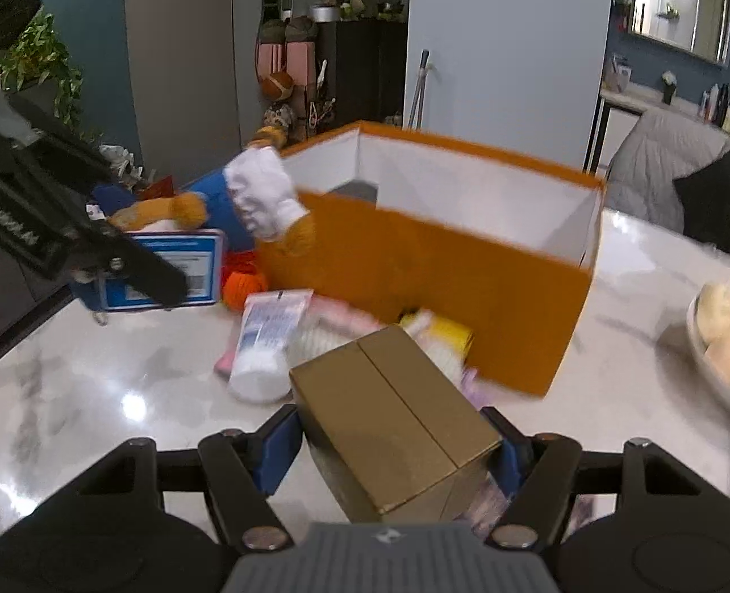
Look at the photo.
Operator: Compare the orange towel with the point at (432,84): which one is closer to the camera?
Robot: no orange towel visible
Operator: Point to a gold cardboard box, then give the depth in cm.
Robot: (393,414), 11 cm
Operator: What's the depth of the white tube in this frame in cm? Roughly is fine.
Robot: 28
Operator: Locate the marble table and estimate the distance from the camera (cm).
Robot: (86,397), 29 cm
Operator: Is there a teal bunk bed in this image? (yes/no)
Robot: no
